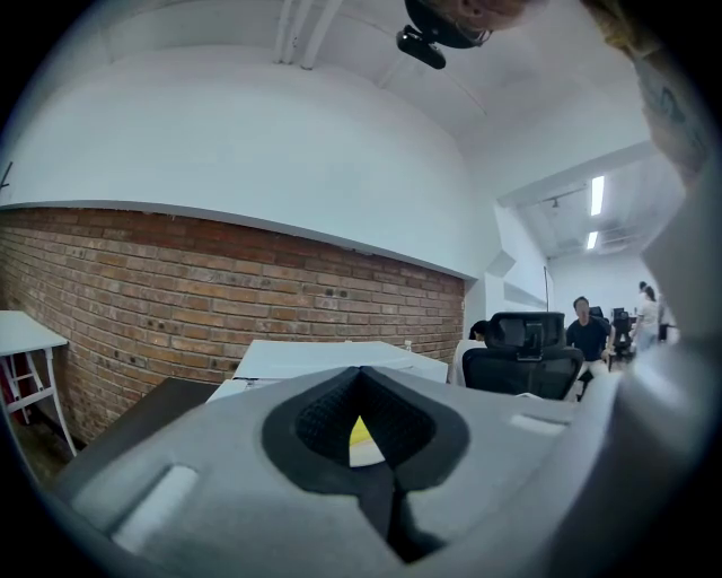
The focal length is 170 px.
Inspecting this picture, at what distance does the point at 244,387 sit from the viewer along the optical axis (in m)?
0.19

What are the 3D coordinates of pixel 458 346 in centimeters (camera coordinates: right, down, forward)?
(55.8, 34.0, 87.0)

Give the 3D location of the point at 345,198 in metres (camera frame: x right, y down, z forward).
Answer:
(-0.070, -0.407, 0.728)

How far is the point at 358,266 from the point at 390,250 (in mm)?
188

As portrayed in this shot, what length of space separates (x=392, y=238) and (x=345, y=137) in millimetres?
644

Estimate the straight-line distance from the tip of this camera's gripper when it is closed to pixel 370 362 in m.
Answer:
0.28

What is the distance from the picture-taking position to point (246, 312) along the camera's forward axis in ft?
2.03

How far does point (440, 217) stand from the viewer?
3.408 feet

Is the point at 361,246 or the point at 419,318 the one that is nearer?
the point at 361,246

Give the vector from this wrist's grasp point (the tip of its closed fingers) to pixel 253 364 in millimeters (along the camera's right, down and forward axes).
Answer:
(-206, 89, 158)

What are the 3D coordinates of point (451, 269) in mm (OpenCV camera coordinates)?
(591, -114, 1031)

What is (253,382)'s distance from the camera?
21.6 centimetres

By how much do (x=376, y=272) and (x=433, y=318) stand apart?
543 millimetres

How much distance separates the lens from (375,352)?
1.496ft

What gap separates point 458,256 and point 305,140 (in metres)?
1.16

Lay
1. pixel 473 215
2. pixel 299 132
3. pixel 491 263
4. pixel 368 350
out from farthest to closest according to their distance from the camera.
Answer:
pixel 473 215 → pixel 491 263 → pixel 299 132 → pixel 368 350

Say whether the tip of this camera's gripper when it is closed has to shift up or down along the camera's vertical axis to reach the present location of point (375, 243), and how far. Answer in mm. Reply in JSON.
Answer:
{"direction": "up", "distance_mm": 255}

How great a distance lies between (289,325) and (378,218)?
64.8 centimetres

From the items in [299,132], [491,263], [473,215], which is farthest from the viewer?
[473,215]

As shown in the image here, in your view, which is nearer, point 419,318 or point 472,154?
point 419,318

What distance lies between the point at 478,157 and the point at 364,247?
5.602 feet

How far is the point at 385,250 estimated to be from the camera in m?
0.81

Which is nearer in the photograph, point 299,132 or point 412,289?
point 299,132

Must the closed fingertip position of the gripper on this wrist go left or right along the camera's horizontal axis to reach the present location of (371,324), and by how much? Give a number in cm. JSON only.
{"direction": "right", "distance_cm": 4.8}

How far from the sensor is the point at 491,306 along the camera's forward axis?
116.7cm

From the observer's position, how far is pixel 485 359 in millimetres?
568

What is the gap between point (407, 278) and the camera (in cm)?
102.5
